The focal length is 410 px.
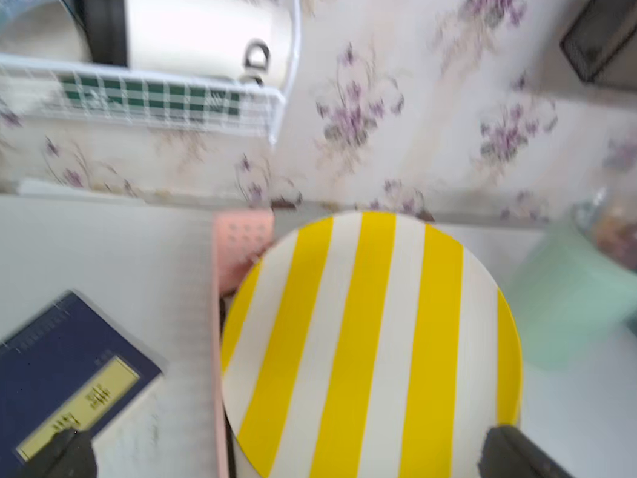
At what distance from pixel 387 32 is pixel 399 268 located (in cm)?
24.9

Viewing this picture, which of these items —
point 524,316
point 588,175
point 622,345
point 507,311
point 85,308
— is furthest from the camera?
point 588,175

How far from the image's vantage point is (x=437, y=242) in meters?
0.392

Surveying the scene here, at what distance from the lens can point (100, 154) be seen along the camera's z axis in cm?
47.8

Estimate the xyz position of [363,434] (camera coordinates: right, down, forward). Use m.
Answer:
(0.033, 0.142, 0.330)

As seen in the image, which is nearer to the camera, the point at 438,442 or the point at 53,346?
the point at 438,442

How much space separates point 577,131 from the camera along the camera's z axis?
0.611m

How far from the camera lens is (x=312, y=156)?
542mm

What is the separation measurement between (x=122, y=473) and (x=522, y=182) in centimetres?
63.7

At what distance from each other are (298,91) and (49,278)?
13.02 inches

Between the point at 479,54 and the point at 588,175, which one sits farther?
the point at 588,175

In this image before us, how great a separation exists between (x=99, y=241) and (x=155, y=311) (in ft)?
0.359

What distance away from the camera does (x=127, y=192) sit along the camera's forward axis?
0.519 metres

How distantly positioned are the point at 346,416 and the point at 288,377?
58mm

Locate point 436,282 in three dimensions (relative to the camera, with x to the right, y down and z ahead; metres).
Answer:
(0.105, 0.035, 0.378)

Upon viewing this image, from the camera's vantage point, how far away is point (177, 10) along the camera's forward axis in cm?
22.7

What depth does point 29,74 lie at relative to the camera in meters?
0.216

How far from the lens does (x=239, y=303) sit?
15.90 inches

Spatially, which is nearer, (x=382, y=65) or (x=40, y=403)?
(x=40, y=403)

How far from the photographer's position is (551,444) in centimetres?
44.2

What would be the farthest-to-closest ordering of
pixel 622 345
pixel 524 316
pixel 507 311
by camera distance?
pixel 622 345 > pixel 524 316 > pixel 507 311

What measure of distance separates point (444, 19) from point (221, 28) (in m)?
0.314

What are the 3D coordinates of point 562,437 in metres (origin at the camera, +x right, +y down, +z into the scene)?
(0.249, 0.189, 0.451)
